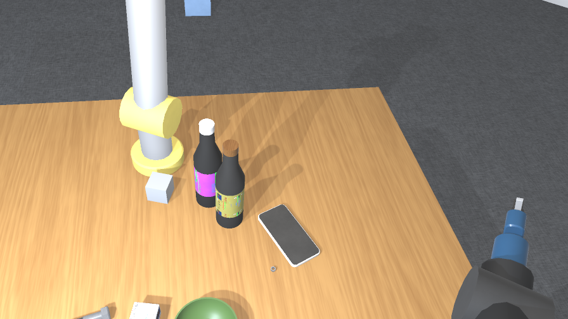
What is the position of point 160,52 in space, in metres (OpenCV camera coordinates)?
(-0.242, -0.210, 0.909)

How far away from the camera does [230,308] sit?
2.798 ft

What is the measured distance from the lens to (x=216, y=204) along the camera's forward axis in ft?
3.216

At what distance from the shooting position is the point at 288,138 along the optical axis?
48.30 inches

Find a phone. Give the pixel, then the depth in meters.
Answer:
(288,235), 1.008 meters

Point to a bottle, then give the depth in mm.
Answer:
(206, 164), 945 mm

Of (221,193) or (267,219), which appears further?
(267,219)

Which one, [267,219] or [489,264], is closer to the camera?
[489,264]

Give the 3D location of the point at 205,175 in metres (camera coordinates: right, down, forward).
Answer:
(-0.165, 0.034, 0.967)

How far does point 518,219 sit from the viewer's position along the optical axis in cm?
75.0

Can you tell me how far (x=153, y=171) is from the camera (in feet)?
3.521

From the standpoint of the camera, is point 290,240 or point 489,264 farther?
point 290,240

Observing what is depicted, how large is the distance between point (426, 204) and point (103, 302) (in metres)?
0.743

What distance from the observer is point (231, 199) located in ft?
3.088

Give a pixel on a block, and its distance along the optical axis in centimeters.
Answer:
(160, 187), 101.5 centimeters

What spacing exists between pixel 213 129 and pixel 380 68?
200.6 centimetres

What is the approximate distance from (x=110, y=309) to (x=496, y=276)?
67.3 centimetres

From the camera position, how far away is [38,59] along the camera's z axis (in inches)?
97.37

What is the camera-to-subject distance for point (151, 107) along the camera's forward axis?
97.2 cm

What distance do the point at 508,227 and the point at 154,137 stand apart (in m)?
0.726
